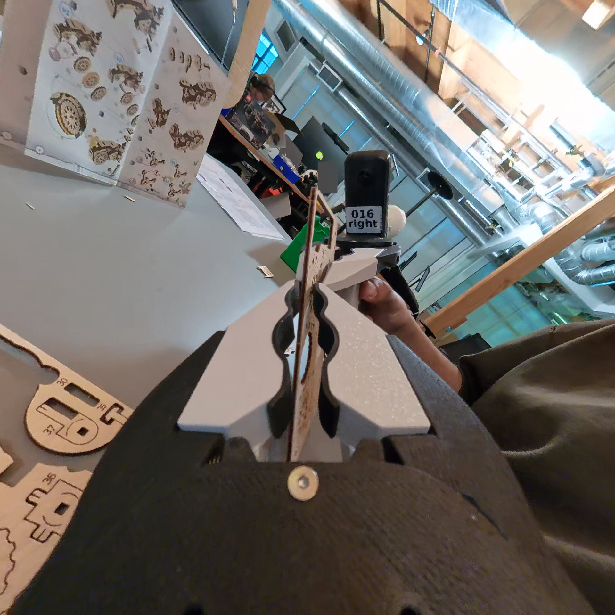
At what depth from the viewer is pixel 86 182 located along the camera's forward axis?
234 mm

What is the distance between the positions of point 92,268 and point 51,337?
0.065m

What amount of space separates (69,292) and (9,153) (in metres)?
0.135

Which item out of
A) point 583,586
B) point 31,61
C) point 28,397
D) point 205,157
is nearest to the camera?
point 28,397

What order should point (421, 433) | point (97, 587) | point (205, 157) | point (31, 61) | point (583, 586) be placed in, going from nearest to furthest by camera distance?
point (97, 587)
point (421, 433)
point (583, 586)
point (31, 61)
point (205, 157)

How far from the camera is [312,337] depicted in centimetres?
15.6

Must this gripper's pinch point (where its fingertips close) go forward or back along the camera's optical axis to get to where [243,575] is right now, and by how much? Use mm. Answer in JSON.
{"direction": "back", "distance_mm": 113}

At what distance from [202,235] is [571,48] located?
2945 mm

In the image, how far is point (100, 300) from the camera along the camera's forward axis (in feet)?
0.548

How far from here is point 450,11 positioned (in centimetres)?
215.1

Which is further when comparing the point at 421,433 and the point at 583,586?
the point at 583,586

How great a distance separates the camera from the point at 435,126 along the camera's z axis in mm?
4094

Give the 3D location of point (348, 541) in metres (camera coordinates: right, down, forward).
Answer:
(0.007, 0.039, 0.043)

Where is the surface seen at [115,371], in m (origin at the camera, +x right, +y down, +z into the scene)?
(-0.108, 0.036, 0.144)

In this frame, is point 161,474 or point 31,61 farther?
point 31,61

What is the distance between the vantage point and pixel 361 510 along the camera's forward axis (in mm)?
47

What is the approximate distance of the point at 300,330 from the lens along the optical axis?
0.141m

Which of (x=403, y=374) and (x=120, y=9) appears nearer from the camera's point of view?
(x=403, y=374)

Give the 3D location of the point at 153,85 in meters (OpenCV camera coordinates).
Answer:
(-0.148, -0.214, 0.249)

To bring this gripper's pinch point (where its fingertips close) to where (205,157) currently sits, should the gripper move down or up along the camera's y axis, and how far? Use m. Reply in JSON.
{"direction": "up", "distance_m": 0.353}

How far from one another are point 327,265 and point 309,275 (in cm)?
3.3

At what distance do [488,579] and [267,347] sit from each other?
6.9 cm

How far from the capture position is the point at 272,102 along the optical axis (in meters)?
2.865

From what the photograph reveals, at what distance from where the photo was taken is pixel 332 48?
4.940 meters

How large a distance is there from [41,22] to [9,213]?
0.134 meters

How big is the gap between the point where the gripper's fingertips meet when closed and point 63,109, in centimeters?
23.1

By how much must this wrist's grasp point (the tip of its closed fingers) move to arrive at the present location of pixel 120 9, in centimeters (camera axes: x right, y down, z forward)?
(-14.0, -20.9, 4.1)
